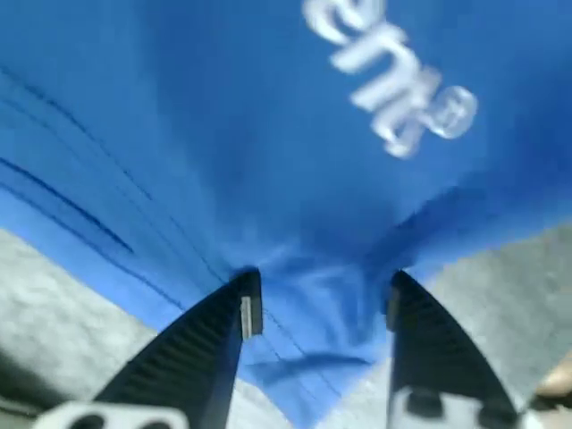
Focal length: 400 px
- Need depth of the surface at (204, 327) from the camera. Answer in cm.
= 10.1
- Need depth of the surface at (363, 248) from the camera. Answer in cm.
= 12.2
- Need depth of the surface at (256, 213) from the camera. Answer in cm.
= 11.4
